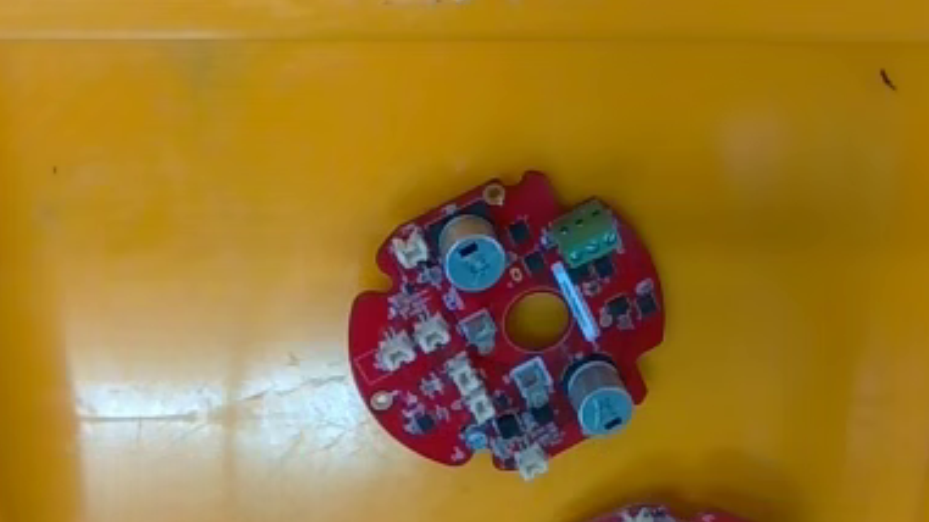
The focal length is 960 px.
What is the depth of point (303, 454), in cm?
29.8
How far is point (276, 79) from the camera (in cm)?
25.2
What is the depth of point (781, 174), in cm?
27.5
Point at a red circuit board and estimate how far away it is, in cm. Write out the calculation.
Position in the image: (408, 354)
Edge pixels: (373, 416), (635, 233)
Span in the image = sqrt((635 - 373)^2 + (416 - 233)^2) = 320 px
Real span ≈ 9.2 cm
Distance from the camera = focal length * real span / span in the image = 960 * 9.2 / 320 = 27.6 cm
